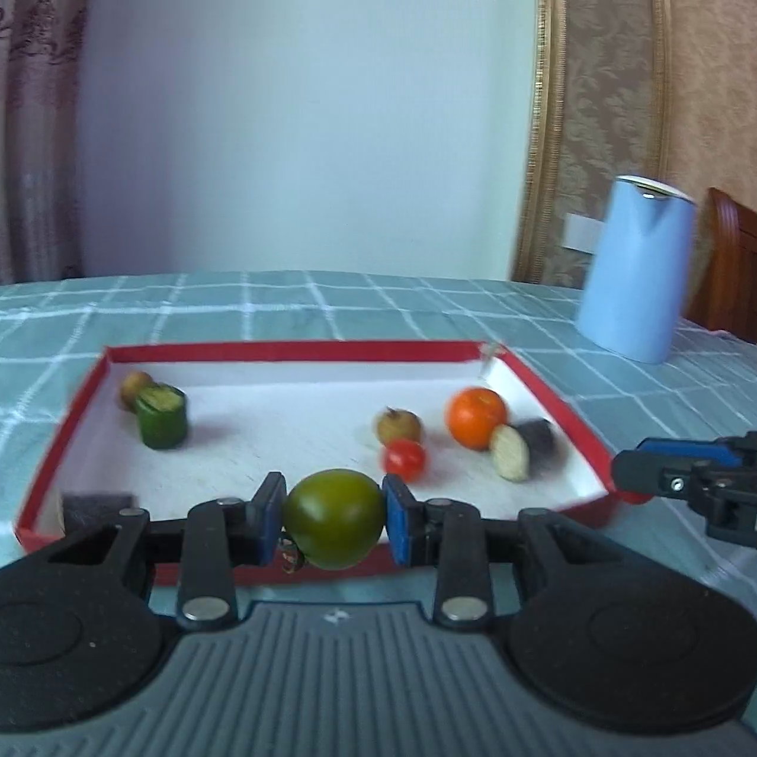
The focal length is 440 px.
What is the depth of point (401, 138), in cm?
98.2
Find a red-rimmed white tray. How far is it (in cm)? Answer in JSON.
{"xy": [297, 410], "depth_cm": 30.6}
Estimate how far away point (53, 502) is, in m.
0.183
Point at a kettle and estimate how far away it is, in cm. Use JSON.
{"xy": [636, 284], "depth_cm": 45.0}
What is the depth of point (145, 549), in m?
0.083
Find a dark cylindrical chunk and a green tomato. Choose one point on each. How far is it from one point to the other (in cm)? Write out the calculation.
Dark cylindrical chunk: at (524, 450), depth ≈ 23.9 cm
Green tomato: at (333, 514), depth ≈ 12.6 cm
Gap across the image ≈ 11.0 cm
Depth gap = 23.9 − 12.6 = 11.3 cm
Total distance = √(gap across the image² + depth gap²) = √(11.0² + 11.3²) = 15.8 cm
